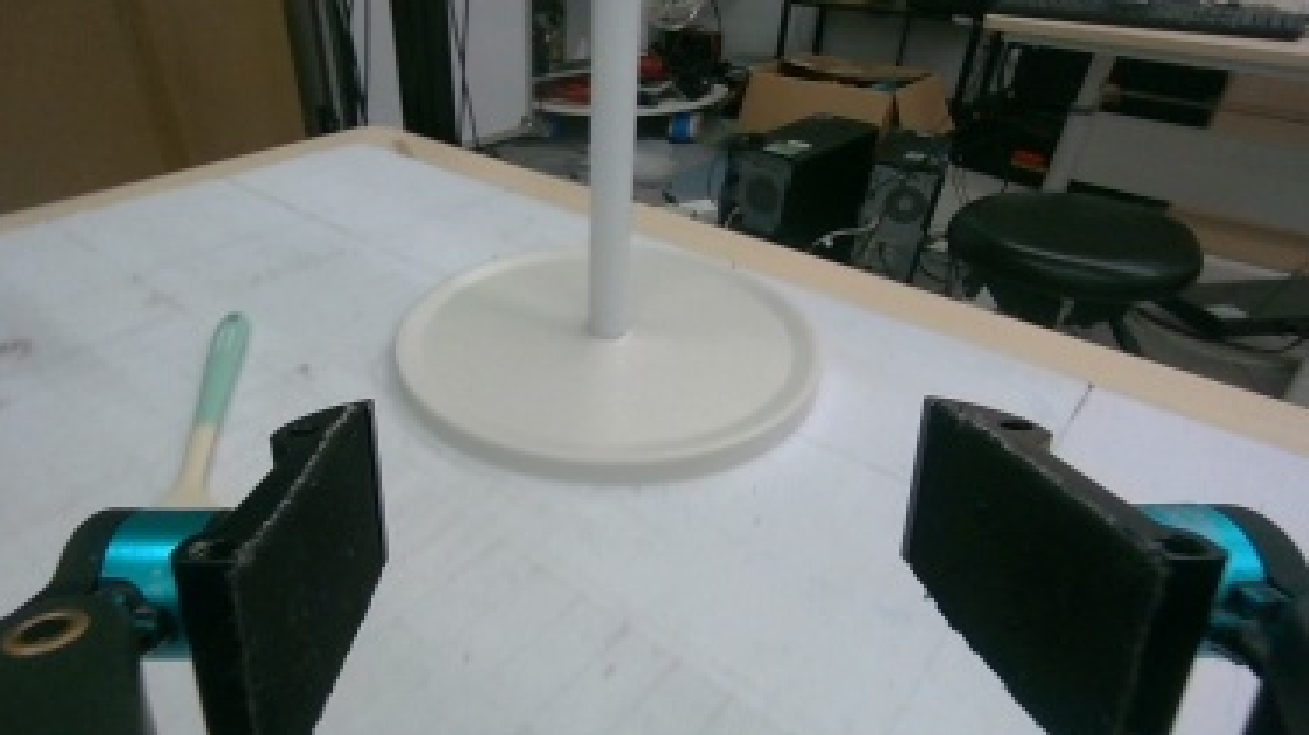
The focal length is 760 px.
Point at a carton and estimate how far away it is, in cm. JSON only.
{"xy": [806, 85], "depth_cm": 241.5}
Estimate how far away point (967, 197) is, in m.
2.419
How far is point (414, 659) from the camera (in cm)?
23.6
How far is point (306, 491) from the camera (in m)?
0.080
